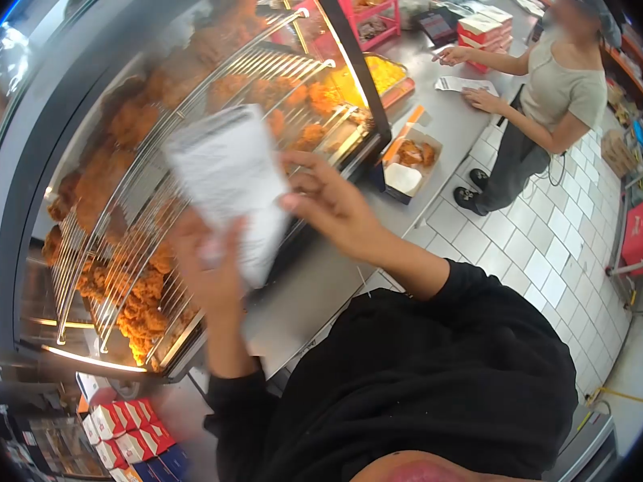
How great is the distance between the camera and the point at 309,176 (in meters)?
0.242

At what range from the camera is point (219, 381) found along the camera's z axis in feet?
1.046

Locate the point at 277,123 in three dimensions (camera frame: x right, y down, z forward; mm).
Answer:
(-100, -268, 513)

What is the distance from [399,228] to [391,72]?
525mm

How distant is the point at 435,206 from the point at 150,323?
1465 millimetres

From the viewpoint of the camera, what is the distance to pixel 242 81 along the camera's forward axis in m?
0.409

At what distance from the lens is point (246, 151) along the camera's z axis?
17.9 centimetres

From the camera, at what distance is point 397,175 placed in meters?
0.560

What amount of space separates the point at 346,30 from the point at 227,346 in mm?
508

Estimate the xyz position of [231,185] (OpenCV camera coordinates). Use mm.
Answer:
(-76, -47, 195)

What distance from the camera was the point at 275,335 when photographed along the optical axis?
0.674 metres

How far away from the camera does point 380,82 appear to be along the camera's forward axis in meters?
0.661

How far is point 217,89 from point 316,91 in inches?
8.74

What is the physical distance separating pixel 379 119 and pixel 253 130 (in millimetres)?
394

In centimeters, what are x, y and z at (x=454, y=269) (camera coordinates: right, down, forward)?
(18.3, 4.0, 30.5)

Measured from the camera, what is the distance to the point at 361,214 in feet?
0.774

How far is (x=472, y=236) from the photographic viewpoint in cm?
128.5

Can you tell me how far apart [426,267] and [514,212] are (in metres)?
1.507
